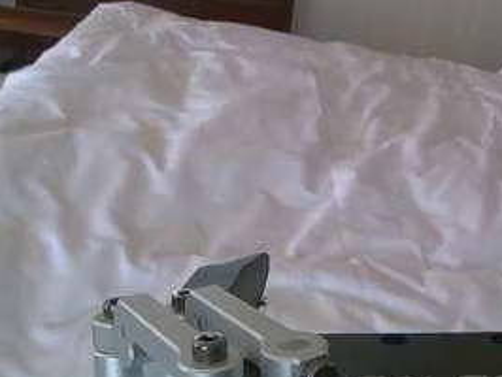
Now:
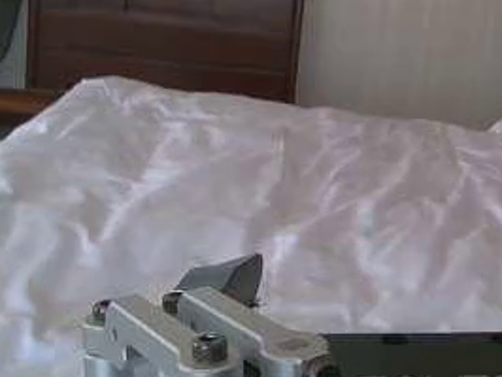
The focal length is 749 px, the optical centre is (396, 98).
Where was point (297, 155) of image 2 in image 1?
[329, 90]
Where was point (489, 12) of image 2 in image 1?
out of view
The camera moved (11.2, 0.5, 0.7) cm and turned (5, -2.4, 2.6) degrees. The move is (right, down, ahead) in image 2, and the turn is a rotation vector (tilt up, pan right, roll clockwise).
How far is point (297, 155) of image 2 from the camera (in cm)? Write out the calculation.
Match in image 1: (329, 90)
Lens distortion: small
Corrected for the turn = (329, 90) rotated by (-5, 2.4, -2.6) degrees = (362, 158)
Shift in x = 362 - 297 = 65 px
Pixels from centre = 362 - 396 = -34 px
Depth = (focal length · move right - pixels from centre · move ahead) / shift = (749 · 11.2 - (-34) · 0.7) / 65 = (8388.8 - (-23.8)) / 65 = 8412.6 / 65 = 129.4 cm
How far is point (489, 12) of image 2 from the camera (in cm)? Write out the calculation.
Match in image 1: out of view, so can't triangulate
Estimated depth ≈ 378.3 cm
